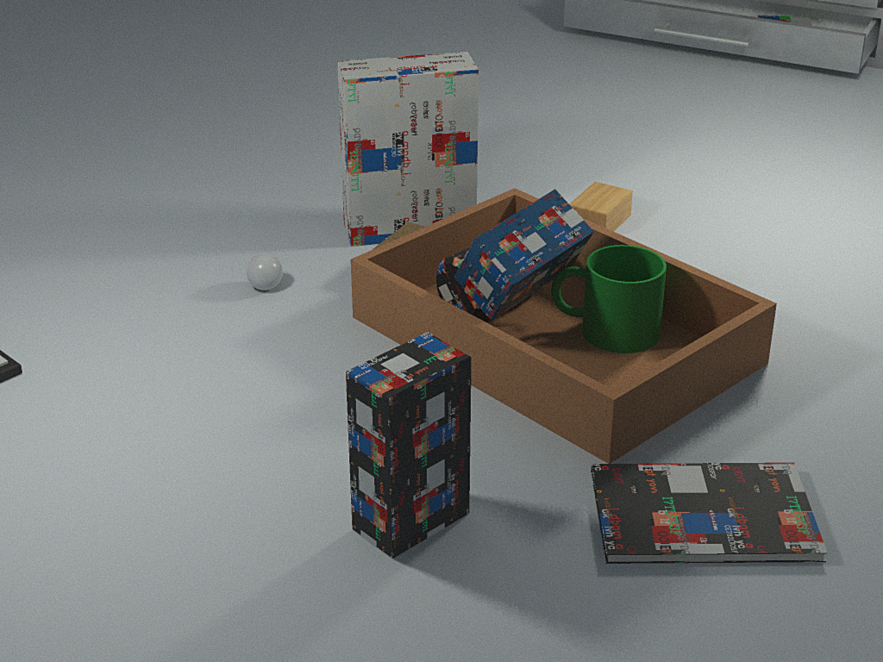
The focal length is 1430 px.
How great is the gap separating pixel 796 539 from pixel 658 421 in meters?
0.202

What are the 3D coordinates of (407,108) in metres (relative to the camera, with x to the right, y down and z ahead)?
(-0.040, -0.262, 1.683)

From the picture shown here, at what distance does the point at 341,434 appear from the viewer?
1.425m

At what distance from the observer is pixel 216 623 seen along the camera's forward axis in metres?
1.196

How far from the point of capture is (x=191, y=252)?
5.739 ft

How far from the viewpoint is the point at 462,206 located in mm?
1764

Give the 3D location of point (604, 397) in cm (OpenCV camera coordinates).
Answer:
(15.3, 6.3, 135.4)

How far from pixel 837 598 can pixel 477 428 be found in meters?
0.391

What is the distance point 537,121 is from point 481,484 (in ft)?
2.848

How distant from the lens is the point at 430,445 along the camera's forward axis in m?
1.238

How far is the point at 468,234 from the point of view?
1.685m

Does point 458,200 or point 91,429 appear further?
point 458,200

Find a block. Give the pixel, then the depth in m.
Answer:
[604, 204], 1.780 m

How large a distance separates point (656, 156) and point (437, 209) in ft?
1.284

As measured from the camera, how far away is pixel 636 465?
1365 mm

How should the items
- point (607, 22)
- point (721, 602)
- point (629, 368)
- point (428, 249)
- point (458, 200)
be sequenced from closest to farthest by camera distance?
point (721, 602) < point (629, 368) < point (428, 249) < point (458, 200) < point (607, 22)

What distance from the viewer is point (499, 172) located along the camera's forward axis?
194.4 centimetres

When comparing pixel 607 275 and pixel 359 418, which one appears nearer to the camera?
pixel 359 418
